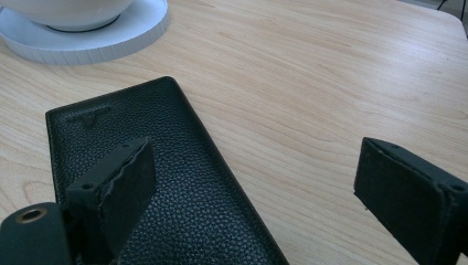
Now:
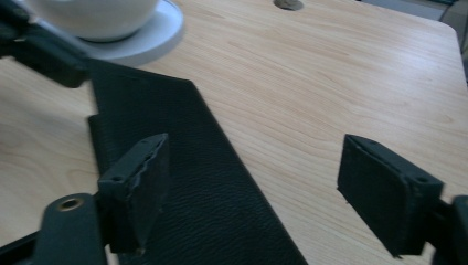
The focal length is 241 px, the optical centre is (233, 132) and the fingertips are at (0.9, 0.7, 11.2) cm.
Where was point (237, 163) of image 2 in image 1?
[225, 170]
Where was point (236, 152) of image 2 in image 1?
[224, 157]
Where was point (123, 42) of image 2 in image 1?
[98, 31]
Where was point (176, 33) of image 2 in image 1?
[160, 23]
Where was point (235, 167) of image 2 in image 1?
[223, 174]
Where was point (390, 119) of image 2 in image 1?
[400, 116]
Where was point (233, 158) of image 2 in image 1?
[220, 164]
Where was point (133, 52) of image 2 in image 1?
[109, 43]
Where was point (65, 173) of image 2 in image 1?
[20, 186]
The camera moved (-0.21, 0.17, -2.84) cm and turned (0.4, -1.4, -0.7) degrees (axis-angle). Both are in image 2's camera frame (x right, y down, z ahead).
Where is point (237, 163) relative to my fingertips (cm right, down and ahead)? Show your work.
Same point in image 1: (225, 170)
Lens distortion: small, but the point shifts too little to triangulate reliably
Estimated depth ≈ 17.3 cm
Right of the camera = (x - centre x) * depth / focal length = (237 - 233) * 17.3 / 241 = 0.3 cm
Down from the camera = (y - centre y) * depth / focal length = (163 - 132) * 17.3 / 241 = 2.2 cm
From the fingertips = (right, down, depth) - fingertips = (0.3, 2.2, 17.3) - (0.9, 0.7, 11.2) = (-0.6, 1.5, 6.1) cm
If I closed now, would that point be between the fingertips? no
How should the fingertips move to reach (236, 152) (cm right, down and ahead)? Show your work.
Same point in image 1: (224, 157)
Lens distortion: small
With the camera's turn undone = (224, 157) rotated by (-0.4, 1.4, 0.7) degrees = (230, 159)
Parallax in y = 159 - 152 = 7 px, too small to triangulate
Estimated depth ≈ 18.5 cm
Right of the camera = (x - centre x) * depth / focal length = (236 - 233) * 18.5 / 241 = 0.2 cm
Down from the camera = (y - centre y) * depth / focal length = (152 - 132) * 18.5 / 241 = 1.5 cm
From the fingertips = (right, down, depth) - fingertips = (0.2, 1.5, 18.5) - (0.9, 0.7, 11.2) = (-0.7, 0.8, 7.3) cm
If I closed now, would that point be between the fingertips? no
